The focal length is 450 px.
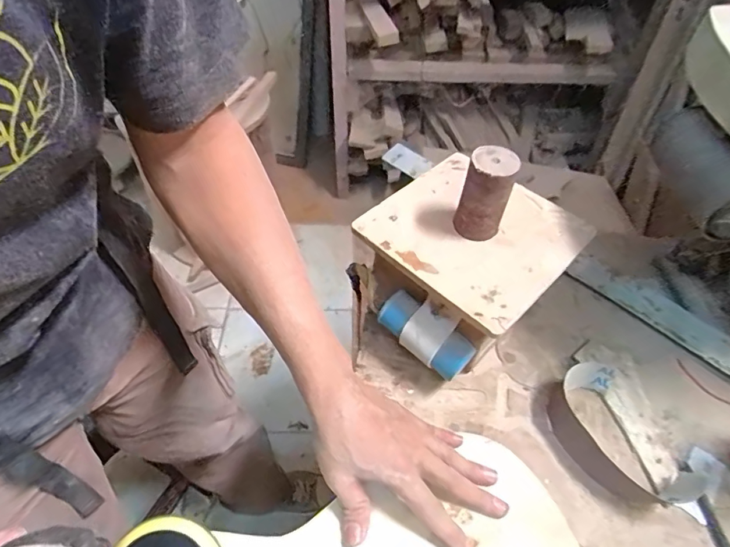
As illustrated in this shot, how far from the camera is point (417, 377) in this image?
531mm

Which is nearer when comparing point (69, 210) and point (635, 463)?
point (69, 210)

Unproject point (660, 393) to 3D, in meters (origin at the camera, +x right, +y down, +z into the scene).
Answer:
(0.342, 0.138, 0.523)

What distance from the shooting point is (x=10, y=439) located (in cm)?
36.5

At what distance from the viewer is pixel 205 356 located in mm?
619

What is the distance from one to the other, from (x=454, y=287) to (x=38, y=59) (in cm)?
35.9

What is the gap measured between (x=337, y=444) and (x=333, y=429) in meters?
0.01

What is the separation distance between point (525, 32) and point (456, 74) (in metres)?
0.22

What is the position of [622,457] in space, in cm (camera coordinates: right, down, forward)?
(27.0, 19.3, 47.5)

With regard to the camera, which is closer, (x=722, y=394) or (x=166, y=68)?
(x=166, y=68)

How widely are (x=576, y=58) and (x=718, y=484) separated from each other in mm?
1253

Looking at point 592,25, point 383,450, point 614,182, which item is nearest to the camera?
point 383,450

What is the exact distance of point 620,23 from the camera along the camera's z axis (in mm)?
1220

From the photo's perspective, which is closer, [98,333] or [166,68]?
[166,68]

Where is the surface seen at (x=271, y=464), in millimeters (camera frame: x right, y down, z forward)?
(-185, 378, 898)

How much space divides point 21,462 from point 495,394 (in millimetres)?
466

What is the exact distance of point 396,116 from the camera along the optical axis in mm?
1469

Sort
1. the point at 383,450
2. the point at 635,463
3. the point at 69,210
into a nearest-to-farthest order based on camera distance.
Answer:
the point at 69,210, the point at 383,450, the point at 635,463

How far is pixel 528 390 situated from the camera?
523mm

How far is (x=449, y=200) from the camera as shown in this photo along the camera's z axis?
53.2 centimetres

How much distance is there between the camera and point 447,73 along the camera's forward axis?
1.41 metres

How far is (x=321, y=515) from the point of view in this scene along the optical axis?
15.60 inches

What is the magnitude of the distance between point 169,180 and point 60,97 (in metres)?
0.12
